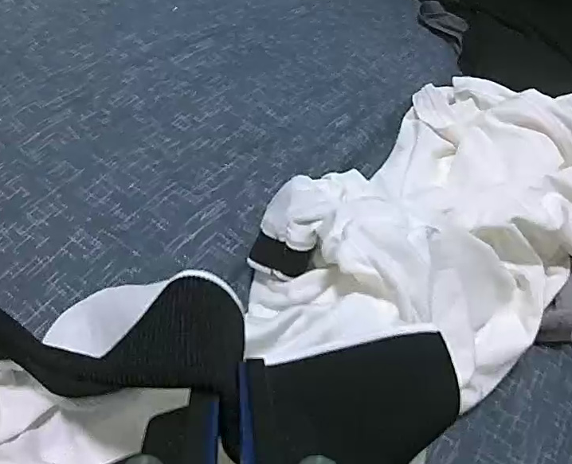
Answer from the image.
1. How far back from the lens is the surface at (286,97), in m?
0.390 meters
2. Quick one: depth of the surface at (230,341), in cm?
12.5 centimeters
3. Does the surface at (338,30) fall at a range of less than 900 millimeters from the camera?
Yes
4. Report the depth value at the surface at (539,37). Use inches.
19.1 inches
